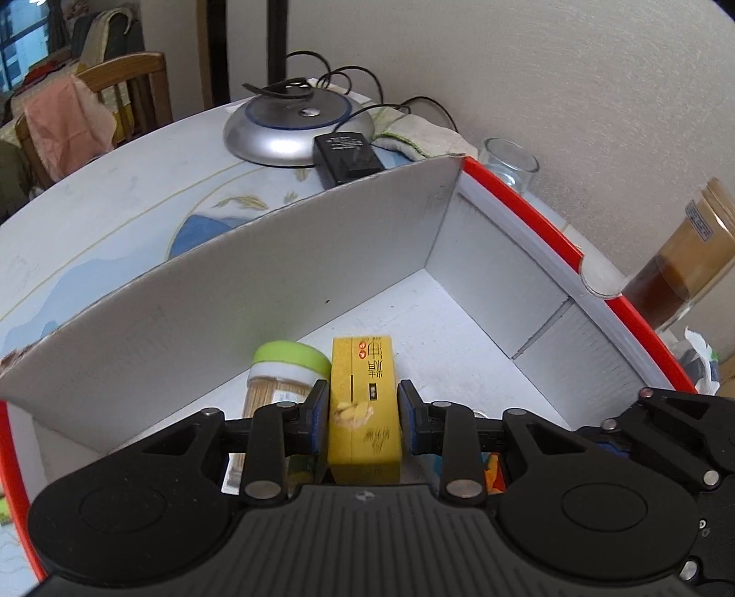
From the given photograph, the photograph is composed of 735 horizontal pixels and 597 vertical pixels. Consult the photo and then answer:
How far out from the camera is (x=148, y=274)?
0.11m

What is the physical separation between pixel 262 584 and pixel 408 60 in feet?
1.93

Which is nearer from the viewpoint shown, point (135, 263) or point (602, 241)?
point (135, 263)

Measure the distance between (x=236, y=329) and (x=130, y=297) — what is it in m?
0.07

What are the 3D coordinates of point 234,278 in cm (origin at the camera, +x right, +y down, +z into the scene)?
(-5.8, -1.3, 14.6)

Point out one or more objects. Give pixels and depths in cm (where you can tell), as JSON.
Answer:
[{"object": "green-lidded toothpick jar", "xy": [290, 363], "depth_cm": 16.8}, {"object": "brown jar", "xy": [685, 267]}, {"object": "black adapter", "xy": [347, 159], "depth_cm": 28.5}, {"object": "yellow carton", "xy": [364, 391], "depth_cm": 13.7}]

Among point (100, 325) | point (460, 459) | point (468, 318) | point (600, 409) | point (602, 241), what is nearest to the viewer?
point (460, 459)

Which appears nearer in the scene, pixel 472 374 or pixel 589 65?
pixel 472 374

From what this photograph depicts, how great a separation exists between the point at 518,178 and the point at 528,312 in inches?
5.44

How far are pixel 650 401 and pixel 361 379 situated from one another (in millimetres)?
140

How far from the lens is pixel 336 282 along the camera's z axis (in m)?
0.20

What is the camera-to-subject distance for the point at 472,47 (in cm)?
35.2

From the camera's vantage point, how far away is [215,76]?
163.3cm

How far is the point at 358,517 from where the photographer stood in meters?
0.05

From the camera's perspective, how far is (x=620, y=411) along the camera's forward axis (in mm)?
166

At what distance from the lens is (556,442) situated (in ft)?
0.25

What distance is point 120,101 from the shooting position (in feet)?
2.09

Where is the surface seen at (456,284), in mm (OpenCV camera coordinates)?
(69, -16, 252)
